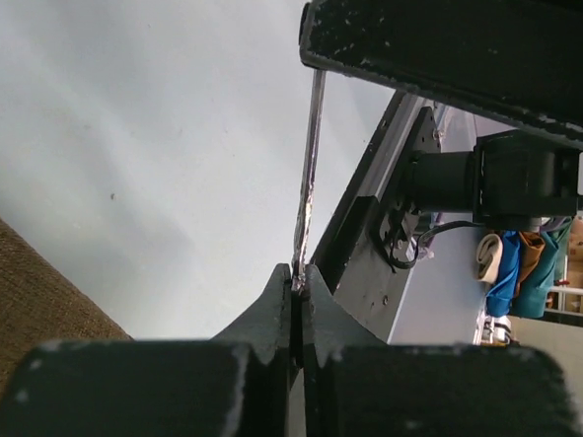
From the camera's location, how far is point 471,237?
0.67m

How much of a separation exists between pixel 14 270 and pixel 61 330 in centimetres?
2.5

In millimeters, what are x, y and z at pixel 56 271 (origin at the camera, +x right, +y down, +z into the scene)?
(-79, 18, 131)

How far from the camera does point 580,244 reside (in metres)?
3.73

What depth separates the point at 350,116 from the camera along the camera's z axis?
32.2cm

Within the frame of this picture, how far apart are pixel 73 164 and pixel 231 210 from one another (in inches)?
3.36

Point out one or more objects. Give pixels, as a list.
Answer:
- thin bright strip (309, 177)

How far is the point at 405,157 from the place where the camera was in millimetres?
396

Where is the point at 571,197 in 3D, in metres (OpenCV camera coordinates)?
(0.227, -0.017, 0.304)

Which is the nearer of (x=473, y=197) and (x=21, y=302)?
(x=21, y=302)

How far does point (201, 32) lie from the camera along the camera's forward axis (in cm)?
19.7

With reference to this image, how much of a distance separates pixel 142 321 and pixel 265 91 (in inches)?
5.83

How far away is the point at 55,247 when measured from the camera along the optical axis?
0.14 metres

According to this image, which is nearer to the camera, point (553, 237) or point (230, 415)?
point (230, 415)

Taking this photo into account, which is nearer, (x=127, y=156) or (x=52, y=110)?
(x=52, y=110)

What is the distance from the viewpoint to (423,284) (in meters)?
0.47

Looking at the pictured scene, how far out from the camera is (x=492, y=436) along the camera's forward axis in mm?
29

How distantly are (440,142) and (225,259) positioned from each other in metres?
0.38
